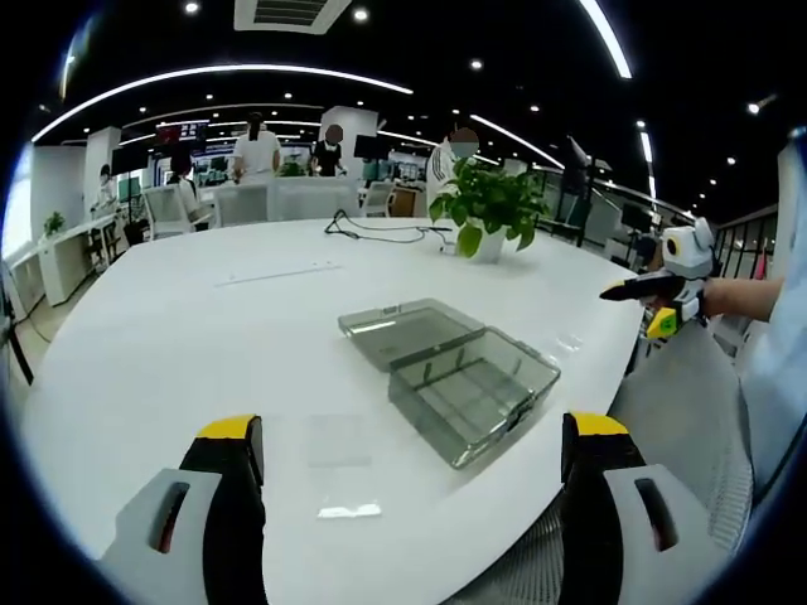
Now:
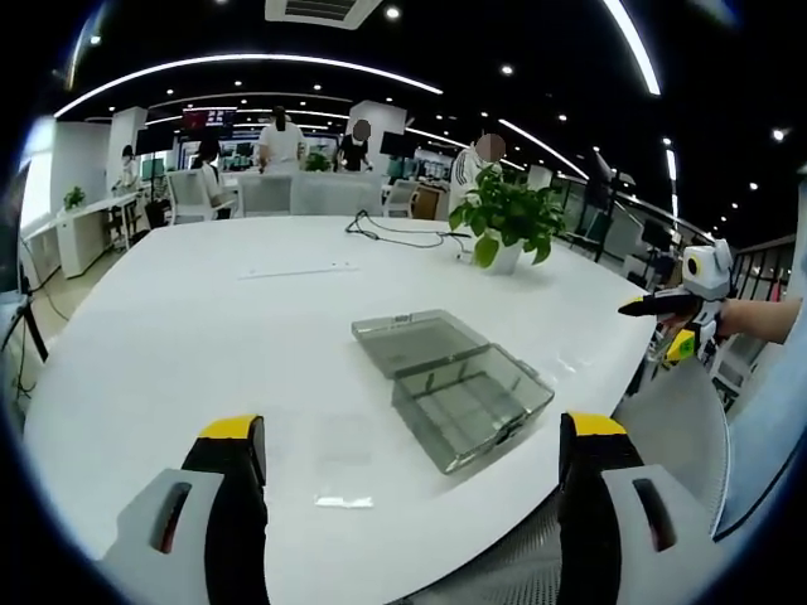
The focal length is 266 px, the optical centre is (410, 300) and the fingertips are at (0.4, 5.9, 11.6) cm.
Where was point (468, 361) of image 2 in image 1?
[464, 347]
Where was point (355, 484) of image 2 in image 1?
[358, 490]
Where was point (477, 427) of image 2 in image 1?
[482, 416]
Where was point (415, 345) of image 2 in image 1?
[407, 336]
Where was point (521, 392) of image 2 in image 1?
[524, 375]
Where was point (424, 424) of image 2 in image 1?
[428, 416]
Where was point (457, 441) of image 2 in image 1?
[465, 431]
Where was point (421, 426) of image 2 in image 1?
[425, 419]
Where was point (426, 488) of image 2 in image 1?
[436, 487]
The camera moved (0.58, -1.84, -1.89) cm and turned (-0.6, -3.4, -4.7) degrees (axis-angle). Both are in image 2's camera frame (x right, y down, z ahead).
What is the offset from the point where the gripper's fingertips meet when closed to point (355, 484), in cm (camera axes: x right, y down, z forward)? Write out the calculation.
In image 1: (358, 490)
Lens distortion: too large to triangulate
Depth by eye ≈ 18.8 cm
Right of the camera ≈ -4.7 cm
Down from the camera ≈ 16.1 cm
From the fingertips = (right, down, depth) - fingertips = (-4.7, 16.1, 18.8) - (0.4, 5.9, 11.6) = (-5.1, 10.2, 7.2) cm
If I closed now, would that point be between the fingertips? no
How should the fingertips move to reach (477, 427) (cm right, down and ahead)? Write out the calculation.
In image 1: (482, 416)
Lens distortion: too large to triangulate
Depth by eye ≈ 26.8 cm
Right of the camera ≈ 7.5 cm
Down from the camera ≈ 14.3 cm
From the fingertips = (right, down, depth) - fingertips = (7.5, 14.3, 26.8) - (0.4, 5.9, 11.6) = (7.1, 8.4, 15.2) cm
If I closed now, would that point be between the fingertips? no
